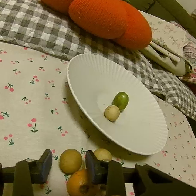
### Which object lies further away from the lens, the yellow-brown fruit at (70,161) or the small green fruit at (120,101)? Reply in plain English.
The farther one is the small green fruit.

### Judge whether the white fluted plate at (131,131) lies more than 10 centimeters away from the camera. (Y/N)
Y.

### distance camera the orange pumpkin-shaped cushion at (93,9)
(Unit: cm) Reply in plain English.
Approximately 27.1 centimeters.

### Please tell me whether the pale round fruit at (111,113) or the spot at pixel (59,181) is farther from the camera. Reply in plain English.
That would be the pale round fruit at (111,113).

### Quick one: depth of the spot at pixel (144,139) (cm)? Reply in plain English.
I'd estimate 24.0 centimeters.

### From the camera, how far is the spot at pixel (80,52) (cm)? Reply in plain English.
That's 30.8 centimeters.

